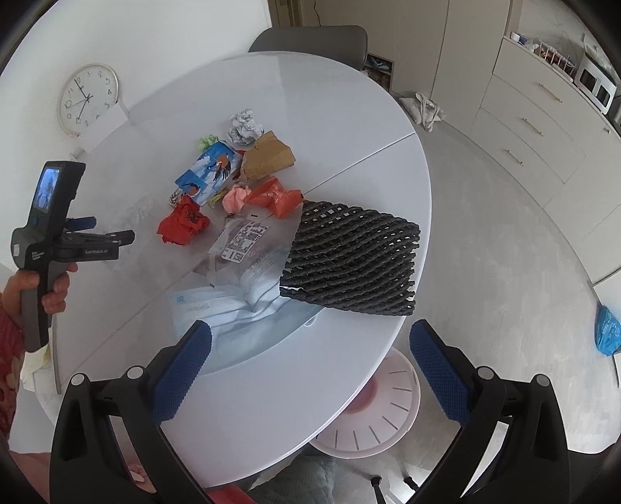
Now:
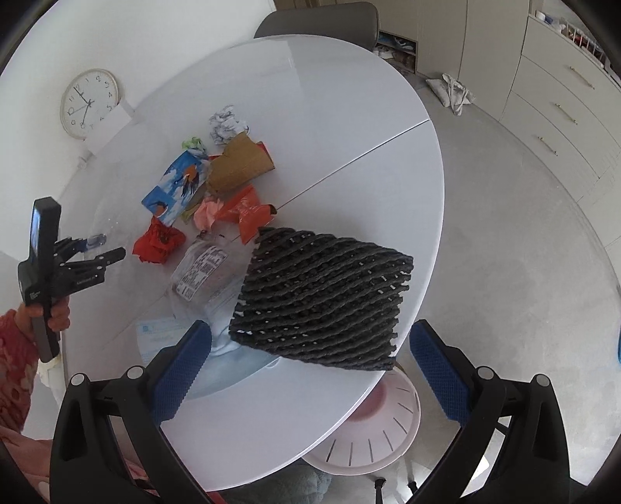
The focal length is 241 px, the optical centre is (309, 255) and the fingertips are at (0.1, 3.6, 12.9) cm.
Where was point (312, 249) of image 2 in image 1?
[347, 217]
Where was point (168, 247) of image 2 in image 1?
[197, 227]
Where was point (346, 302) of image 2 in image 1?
[376, 257]
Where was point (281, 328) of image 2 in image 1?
[327, 280]
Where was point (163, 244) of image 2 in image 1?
[193, 223]
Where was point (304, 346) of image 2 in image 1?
[347, 293]
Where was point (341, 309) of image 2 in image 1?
[373, 262]
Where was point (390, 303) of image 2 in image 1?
[407, 257]
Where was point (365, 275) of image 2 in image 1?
[387, 236]
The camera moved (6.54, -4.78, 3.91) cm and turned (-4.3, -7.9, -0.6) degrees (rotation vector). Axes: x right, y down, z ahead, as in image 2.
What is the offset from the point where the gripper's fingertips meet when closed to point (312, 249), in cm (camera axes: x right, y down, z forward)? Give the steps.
Same point in image 1: (347, 217)
Lens distortion: small
Without the rotation = (347, 217) rotated by (4.3, 7.9, 0.6) degrees = (383, 197)
Parallax in x = 383 - 312 = 71 px
Pixels from centre = 383 - 309 = 74 px
Depth = (focal length * move right - pixels from centre * move ahead) / parallax = (241 * 6.54 - 74 * 3.91) / 71 = (1576.14 - 289.34) / 71 = 1286.8 / 71 = 18.1 cm
Right of the camera = (x - centre x) * depth / focal length = (312 - 309) * 18.1 / 241 = 0.2 cm
Down from the camera = (y - centre y) * depth / focal length = (249 - 255) * 18.1 / 241 = -0.5 cm
Offset = (right, down, depth) - fingertips = (0.2, -0.5, 18.1) - (0.1, 3.6, 12.9) = (0.1, -4.1, 5.2) cm
Between the fingers? no
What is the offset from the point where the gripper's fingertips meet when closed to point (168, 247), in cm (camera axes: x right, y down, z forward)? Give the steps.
Same point in image 1: (197, 227)
Lens distortion: too large to triangulate
Estimated depth ≈ 24.4 cm
Right of the camera ≈ -16.4 cm
Down from the camera ≈ -1.0 cm
Offset = (right, down, depth) - fingertips = (-16.4, -1.0, 24.4) - (0.1, 3.6, 12.9) = (-16.5, -4.6, 11.5) cm
Between the fingers? no
